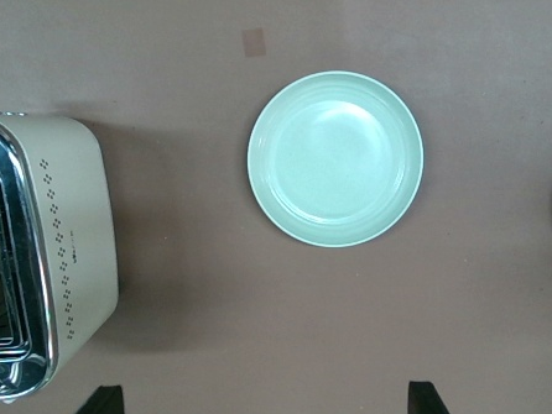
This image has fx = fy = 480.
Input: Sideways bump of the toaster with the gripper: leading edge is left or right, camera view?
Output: Left.
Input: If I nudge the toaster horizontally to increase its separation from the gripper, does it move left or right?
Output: Left.
